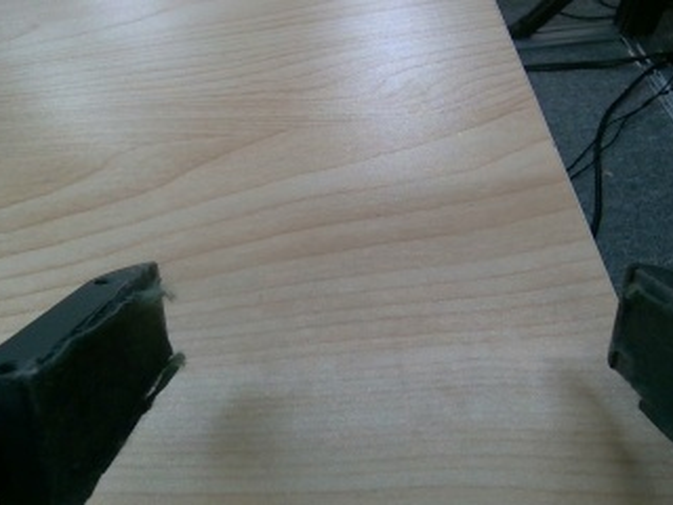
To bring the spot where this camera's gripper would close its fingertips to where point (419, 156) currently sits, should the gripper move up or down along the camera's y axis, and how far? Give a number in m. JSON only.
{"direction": "up", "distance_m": 0.037}

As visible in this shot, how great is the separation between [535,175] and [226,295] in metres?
0.10

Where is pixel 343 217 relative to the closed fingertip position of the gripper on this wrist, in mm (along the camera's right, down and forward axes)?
(-10, -17, 24)

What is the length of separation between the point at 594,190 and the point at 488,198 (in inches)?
39.46

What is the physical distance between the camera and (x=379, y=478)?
0.313 feet

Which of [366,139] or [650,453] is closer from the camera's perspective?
[650,453]

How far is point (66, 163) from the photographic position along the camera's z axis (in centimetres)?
16.5

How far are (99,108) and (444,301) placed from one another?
0.504 ft

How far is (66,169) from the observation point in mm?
163

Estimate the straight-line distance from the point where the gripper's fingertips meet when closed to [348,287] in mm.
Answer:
14

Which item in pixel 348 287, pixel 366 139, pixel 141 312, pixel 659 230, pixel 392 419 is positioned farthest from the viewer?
pixel 659 230

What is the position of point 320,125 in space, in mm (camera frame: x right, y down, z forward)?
(-5, -45, 160)

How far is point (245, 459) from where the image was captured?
10.1 centimetres

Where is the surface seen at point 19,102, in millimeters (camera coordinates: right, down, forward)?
(-130, -62, 190)

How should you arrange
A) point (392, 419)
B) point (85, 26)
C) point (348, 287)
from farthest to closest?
point (85, 26) → point (348, 287) → point (392, 419)

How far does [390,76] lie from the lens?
0.17m

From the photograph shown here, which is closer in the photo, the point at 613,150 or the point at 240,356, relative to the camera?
the point at 240,356

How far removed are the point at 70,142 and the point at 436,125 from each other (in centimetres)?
13.4

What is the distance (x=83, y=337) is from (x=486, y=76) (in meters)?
0.15

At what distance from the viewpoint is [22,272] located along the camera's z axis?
139 mm

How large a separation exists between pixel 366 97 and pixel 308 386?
0.349 ft

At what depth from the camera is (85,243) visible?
0.14 metres

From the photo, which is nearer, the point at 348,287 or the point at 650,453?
the point at 650,453

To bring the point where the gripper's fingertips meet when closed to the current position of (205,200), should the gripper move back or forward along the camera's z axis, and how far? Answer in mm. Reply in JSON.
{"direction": "forward", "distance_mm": 34}

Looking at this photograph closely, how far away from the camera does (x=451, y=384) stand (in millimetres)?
104

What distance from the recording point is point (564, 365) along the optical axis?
0.339ft

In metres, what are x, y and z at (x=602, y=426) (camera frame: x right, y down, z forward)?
(0.057, 0.037, 0.095)
